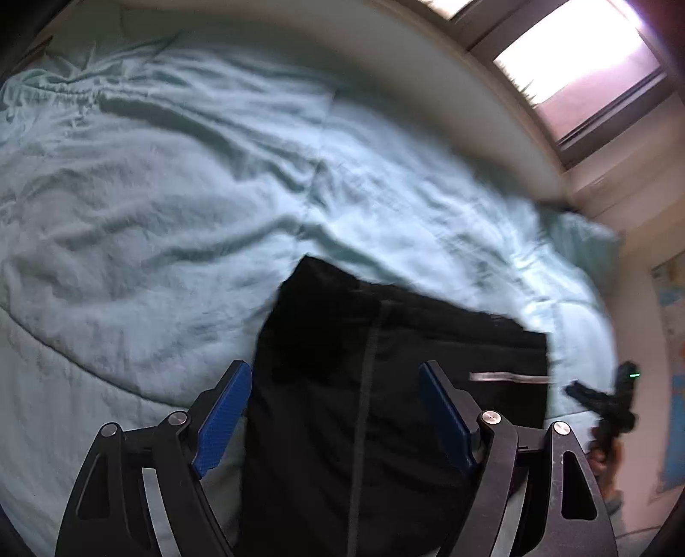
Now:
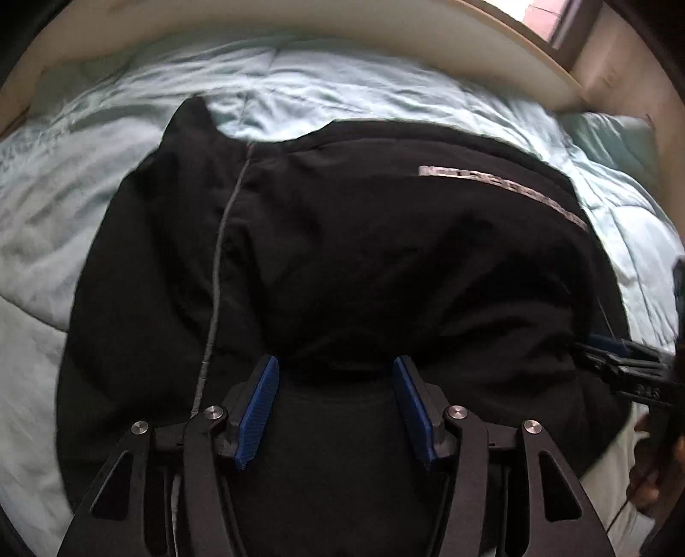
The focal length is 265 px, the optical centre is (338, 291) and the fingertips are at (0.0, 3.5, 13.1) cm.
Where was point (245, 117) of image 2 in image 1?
[314, 192]
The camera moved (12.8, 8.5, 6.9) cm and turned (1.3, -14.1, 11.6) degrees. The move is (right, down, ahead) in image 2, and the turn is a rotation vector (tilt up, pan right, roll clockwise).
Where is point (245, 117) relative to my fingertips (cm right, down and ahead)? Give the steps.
Same point in image 1: (314, 192)
Lens distortion: too large to triangulate
Depth by eye ≈ 23.3 cm
Right of the camera ≈ -10.2 cm
Down from the camera ≈ -19.2 cm
Offset = (right, down, depth) − fingertips = (-10.2, -19.2, 23.3) − (0.0, 3.5, 13.1) = (-10.2, -22.7, 10.2) cm
Between the fingers? no
